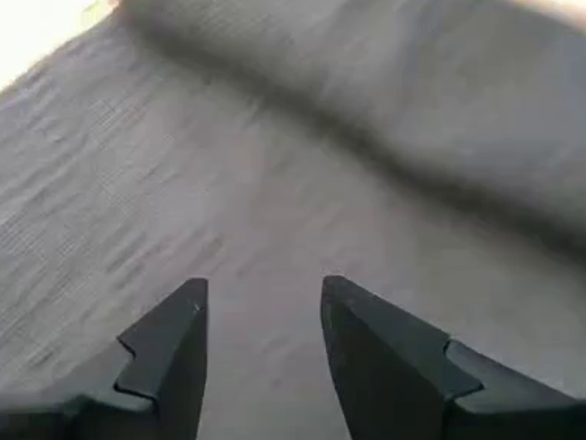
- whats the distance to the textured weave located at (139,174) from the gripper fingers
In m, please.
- 0.077 metres
